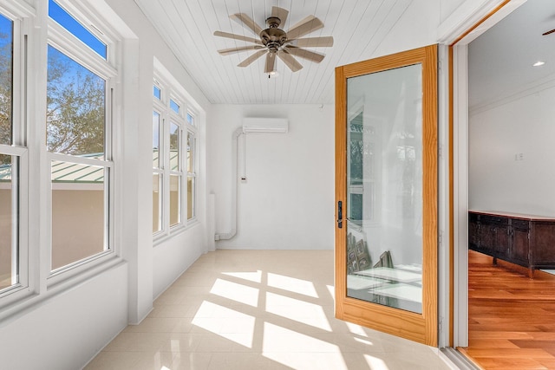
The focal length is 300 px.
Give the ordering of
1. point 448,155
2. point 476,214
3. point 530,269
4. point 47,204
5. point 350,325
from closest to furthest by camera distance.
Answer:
point 47,204 → point 448,155 → point 350,325 → point 530,269 → point 476,214

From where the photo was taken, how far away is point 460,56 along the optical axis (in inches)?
90.4

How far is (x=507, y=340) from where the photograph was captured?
240cm

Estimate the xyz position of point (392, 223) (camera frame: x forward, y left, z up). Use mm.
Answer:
(2703, -1028, -349)

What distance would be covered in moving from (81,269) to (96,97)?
1341 millimetres

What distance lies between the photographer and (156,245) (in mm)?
3395

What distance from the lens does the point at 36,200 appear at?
174 centimetres

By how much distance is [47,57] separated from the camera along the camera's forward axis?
1.88 meters

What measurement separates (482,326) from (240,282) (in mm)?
2611

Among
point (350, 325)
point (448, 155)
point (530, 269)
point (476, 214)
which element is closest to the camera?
point (448, 155)

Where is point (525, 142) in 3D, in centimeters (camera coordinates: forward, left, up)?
(473, -389, 66)

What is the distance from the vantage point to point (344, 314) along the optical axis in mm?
2812

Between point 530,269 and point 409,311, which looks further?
point 530,269

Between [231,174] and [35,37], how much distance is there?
430 centimetres

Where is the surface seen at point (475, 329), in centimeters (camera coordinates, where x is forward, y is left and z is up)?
(258, -169, -124)

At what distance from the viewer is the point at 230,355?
222 centimetres

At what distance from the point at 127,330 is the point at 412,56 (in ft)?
10.8

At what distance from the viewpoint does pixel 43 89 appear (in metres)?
1.77

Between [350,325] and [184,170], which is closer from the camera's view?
[350,325]

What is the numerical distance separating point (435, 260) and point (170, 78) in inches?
136

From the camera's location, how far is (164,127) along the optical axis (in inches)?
153

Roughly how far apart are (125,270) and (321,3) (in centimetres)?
290

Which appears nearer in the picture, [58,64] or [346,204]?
[58,64]
